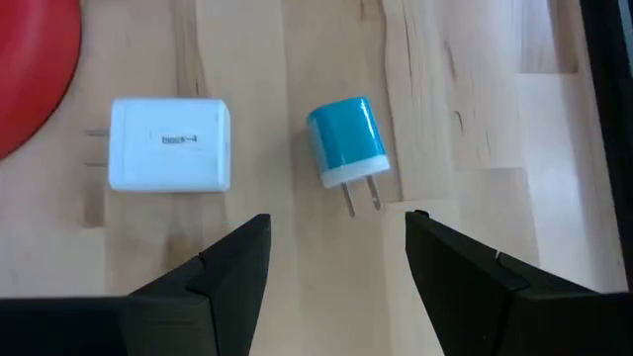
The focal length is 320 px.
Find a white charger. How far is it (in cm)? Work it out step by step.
Pixel: (170, 132)
Edges: (169, 98), (169, 192)
Span in the image = 192 - 98 = 94 px
Actual span: about 3.9 cm
Distance = focal length * actual span / span in the image = 320 * 3.9 / 94 = 13.3 cm
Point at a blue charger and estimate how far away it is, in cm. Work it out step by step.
Pixel: (348, 147)
Edges: (318, 166), (383, 148)
Span in the image = sqrt((383 - 318)^2 + (166 - 148)^2) = 67 px
Actual span: about 3.0 cm
Distance = focal length * actual span / span in the image = 320 * 3.0 / 67 = 14.3 cm
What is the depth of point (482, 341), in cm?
6.7
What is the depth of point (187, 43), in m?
0.165
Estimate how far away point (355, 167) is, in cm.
13.9
